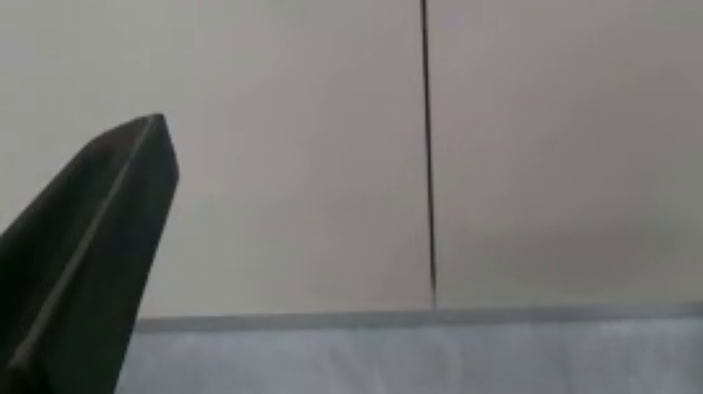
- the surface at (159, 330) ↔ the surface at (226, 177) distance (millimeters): 359
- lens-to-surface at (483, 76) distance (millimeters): 492
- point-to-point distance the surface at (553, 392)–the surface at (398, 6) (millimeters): 486
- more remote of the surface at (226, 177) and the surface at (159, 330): surface at (159, 330)
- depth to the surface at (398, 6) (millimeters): 452
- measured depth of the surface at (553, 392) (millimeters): 801
